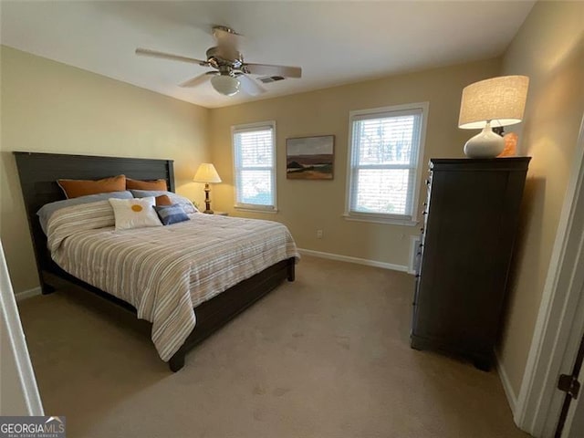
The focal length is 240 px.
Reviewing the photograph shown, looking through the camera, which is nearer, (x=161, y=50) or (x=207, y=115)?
(x=161, y=50)

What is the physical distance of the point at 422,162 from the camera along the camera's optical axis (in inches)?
117

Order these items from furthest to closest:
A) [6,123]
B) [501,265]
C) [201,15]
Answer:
[6,123]
[201,15]
[501,265]

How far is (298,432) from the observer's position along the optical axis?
1.26 m

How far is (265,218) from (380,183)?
1978mm

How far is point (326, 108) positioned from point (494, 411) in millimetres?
3437

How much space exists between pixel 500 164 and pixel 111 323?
10.3ft

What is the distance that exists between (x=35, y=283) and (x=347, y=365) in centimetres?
330

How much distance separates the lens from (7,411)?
0.45m

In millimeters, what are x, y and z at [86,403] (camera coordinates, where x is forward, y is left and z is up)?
(1407, 1182, -1062)

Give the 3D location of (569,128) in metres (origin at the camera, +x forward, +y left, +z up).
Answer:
(1.20, -1.36, 0.44)

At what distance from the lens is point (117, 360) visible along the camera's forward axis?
1720mm

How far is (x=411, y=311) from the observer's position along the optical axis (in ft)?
7.73

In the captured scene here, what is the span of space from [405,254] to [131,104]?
13.7 feet

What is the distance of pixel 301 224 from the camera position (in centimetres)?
395

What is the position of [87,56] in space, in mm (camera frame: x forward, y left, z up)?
(2520, 2107, 1675)

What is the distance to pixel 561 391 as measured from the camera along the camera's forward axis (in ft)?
3.86

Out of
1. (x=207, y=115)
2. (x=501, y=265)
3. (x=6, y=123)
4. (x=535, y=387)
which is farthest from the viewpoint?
(x=207, y=115)

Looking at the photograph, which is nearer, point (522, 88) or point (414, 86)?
point (522, 88)

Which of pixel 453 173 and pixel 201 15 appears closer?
pixel 453 173

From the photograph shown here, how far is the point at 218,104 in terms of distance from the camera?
4215 mm

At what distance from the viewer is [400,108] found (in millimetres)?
3002

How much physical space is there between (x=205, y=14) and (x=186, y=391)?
2.67 m
